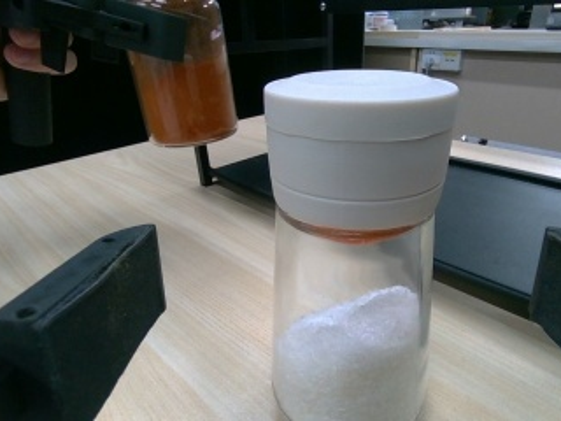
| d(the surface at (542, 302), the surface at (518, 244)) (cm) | 21.4 |
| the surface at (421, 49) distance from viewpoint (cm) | 160.4 |
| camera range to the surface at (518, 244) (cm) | 26.6 |
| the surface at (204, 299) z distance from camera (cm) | 25.1 |
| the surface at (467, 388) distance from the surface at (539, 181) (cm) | 27.1 |
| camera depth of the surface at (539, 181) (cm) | 35.7 |
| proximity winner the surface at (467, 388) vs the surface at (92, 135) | surface at (467, 388) |
